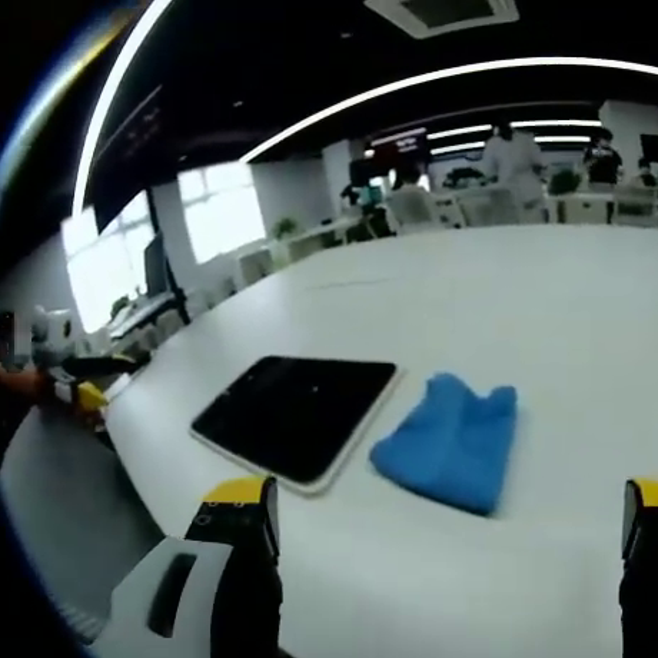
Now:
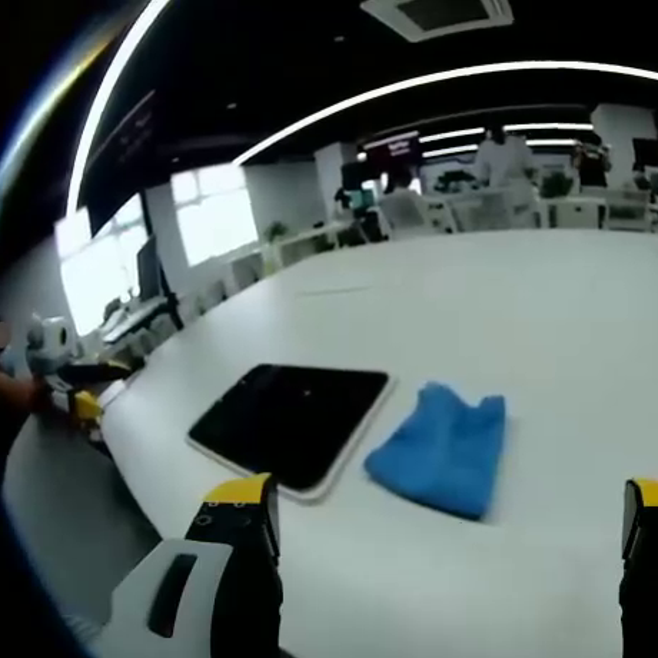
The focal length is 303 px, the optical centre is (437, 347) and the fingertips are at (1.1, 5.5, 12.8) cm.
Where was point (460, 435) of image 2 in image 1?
[469, 426]
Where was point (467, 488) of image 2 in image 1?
[475, 481]
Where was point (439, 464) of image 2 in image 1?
[447, 456]
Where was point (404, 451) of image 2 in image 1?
[411, 442]
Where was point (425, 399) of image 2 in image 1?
[434, 390]
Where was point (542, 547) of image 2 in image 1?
[552, 543]
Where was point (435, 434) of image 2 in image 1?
[443, 425]
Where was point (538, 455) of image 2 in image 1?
[549, 448]
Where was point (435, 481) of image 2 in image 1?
[442, 474]
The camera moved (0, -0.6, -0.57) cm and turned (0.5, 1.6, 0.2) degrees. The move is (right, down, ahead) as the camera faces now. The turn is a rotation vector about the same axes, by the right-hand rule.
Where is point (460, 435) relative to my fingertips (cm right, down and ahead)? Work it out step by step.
In image 1: (469, 426)
Lens distortion: small
With the camera's turn undone = (469, 426) rotated by (-0.5, -1.6, -0.2) degrees = (461, 429)
Shift in y = 429 - 435 = -6 px, too small to triangulate
Depth ≈ 21.7 cm
Right of the camera ≈ 1.7 cm
Down from the camera ≈ 6.5 cm
From the fingertips = (right, down, depth) - fingertips = (1.7, 6.5, 21.7) - (1.1, 5.5, 12.8) = (0.6, 1.0, 8.9) cm
Is that point where the fingertips would close? no
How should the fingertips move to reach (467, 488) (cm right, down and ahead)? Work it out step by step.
In image 1: (475, 481)
Lens distortion: small
With the camera's turn undone = (475, 481) rotated by (-0.5, -1.6, -0.2) degrees = (467, 484)
Shift in y = 484 - 488 = -4 px, too small to triangulate
Depth ≈ 17.3 cm
Right of the camera ≈ 1.8 cm
Down from the camera ≈ 8.8 cm
From the fingertips = (right, down, depth) - fingertips = (1.8, 8.8, 17.3) - (1.1, 5.5, 12.8) = (0.7, 3.3, 4.5) cm
Is that point where the fingertips would close? no
